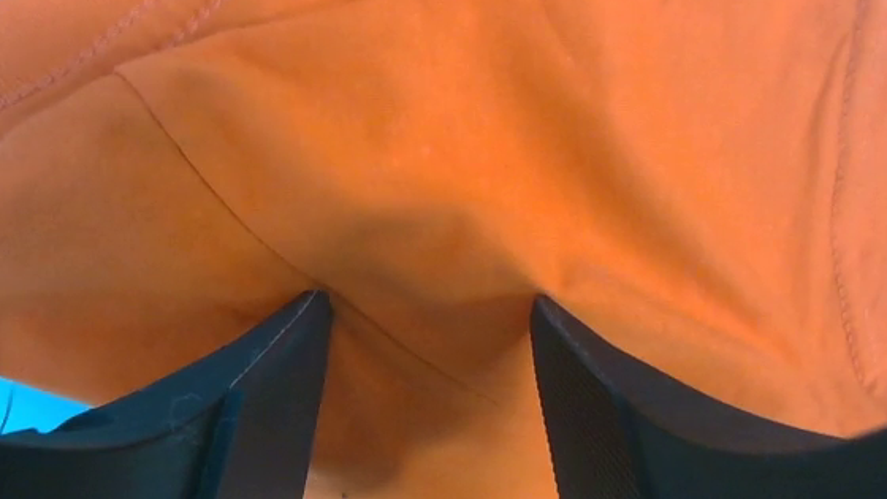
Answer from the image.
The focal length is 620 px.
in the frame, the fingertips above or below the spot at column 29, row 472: Above.
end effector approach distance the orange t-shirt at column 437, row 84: 36 millimeters.
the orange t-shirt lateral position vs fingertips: Right: 3 millimeters.
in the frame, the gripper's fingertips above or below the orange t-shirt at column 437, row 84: Below.
